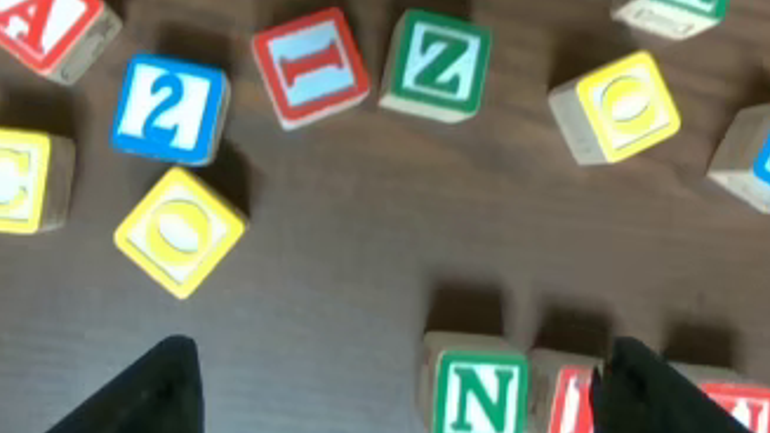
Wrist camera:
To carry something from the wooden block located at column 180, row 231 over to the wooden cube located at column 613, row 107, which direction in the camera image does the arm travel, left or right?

Right.

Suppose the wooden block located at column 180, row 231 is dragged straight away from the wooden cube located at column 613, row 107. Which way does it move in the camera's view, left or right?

Left.

